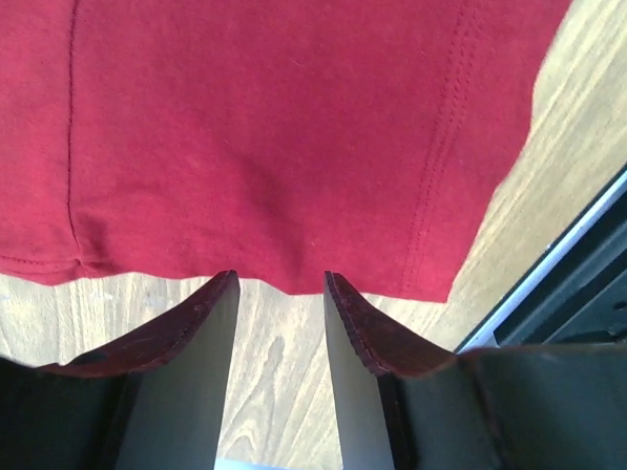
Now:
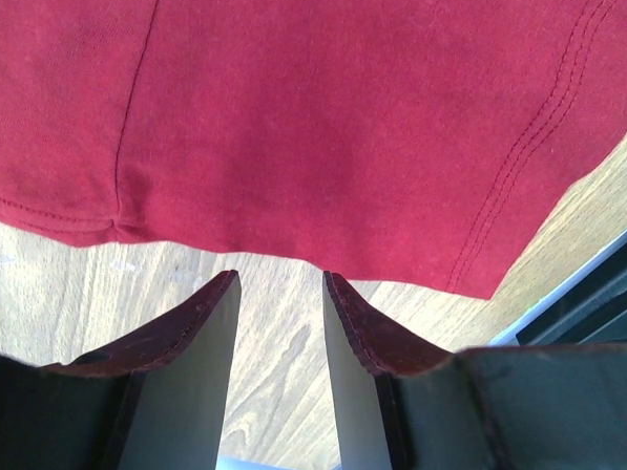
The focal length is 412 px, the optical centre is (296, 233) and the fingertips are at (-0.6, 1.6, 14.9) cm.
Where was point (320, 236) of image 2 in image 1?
[266, 257]
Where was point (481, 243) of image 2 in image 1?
[422, 251]
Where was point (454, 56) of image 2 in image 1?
[342, 87]
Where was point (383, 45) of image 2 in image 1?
[277, 85]
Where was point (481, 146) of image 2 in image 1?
[395, 162]
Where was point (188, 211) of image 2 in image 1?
[143, 245]
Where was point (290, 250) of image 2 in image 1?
[243, 271]
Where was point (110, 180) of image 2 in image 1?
[67, 226]
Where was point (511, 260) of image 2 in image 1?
[458, 264]
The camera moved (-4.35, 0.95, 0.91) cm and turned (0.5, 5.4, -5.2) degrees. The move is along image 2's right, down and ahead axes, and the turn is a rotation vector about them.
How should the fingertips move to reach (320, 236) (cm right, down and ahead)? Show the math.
Match in image 1: (266, 257)
Lens distortion: small
With the camera's turn undone = (266, 257) rotated by (-0.5, -5.4, 5.2) degrees = (224, 256)
Parallax in x = 224 − 320 = -96 px
Pixels from centre = 224 − 296 = -72 px
Depth = (focal length × move right − pixels from centre × move ahead) / parallax = (412 × (-4.35) − (-72) × 0.91) / (-96) = (-1792.2 − (-65.52)) / (-96) = -1726.68 / (-96) = 18.0 cm
Right of the camera = (x − centre x) × depth / focal length = (320 − 296) × 18.0 / 412 = 1.0 cm
Down from the camera = (y − centre y) × depth / focal length = (236 − 233) × 18.0 / 412 = 0.1 cm
From the fingertips = (right, down, depth) − fingertips = (1.0, 0.1, 18.0) − (-0.6, 1.6, 14.9) = (1.6, -1.5, 3.1) cm
Would the fingertips close on that exact spot? no
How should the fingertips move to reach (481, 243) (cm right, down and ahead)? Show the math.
Match in image 1: (422, 251)
Lens distortion: small
With the camera's turn undone = (422, 251) rotated by (-0.5, -5.4, 5.2) degrees = (378, 263)
Parallax in x = 378 − 481 = -103 px
Pixels from centre = 378 − 296 = 82 px
Depth = (focal length × move right − pixels from centre × move ahead) / parallax = (412 × (-4.35) − 82 × 0.91) / (-103) = (-1792.2 − 74.62) / (-103) = -1866.82 / (-103) = 18.1 cm
Right of the camera = (x − centre x) × depth / focal length = (481 − 296) × 18.1 / 412 = 8.1 cm
Down from the camera = (y − centre y) × depth / focal length = (243 − 233) × 18.1 / 412 = 0.4 cm
From the fingertips = (right, down, depth) − fingertips = (8.1, 0.4, 18.1) − (-0.6, 1.6, 14.9) = (8.7, -1.2, 3.2) cm
Would the fingertips close on that exact spot? no
